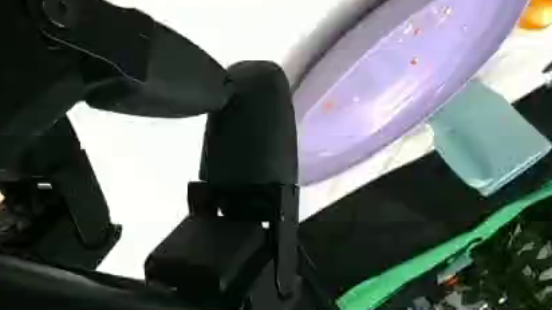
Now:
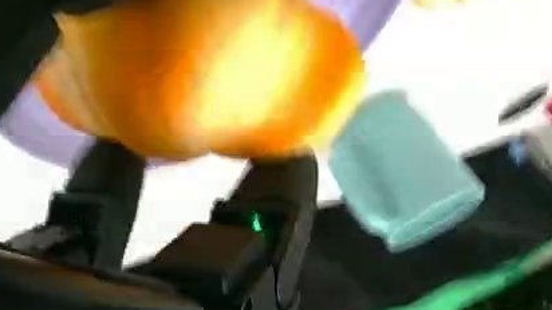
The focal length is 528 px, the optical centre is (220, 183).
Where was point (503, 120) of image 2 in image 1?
[545, 72]
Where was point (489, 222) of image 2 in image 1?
hidden
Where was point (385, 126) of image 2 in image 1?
[472, 110]
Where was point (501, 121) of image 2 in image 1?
[544, 73]
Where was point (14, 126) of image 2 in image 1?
hidden
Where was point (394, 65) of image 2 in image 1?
hidden
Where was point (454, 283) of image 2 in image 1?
[507, 206]
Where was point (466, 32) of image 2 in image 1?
hidden
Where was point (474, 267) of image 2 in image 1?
[523, 191]
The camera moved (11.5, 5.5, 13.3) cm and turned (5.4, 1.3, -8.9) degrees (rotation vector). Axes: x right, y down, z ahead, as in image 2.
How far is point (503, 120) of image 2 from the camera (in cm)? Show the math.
Match in image 1: (545, 72)
Lens distortion: small
With the camera's turn undone = (545, 72) rotated by (-5.4, -1.3, 8.9) degrees = (534, 173)
Parallax in y = 173 - 120 = 53 px
Pixels from centre = 173 - 183 = -10 px
Depth = (focal length * move down - pixels from centre * move ahead) / parallax = (528 * 5.5 - (-10) * 13.3) / 53 = (2904 - (-133)) / 53 = 3037 / 53 = 57.3 cm
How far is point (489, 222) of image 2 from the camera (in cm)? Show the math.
Match in image 1: hidden, so can't triangulate
Estimated depth ≈ 87.4 cm
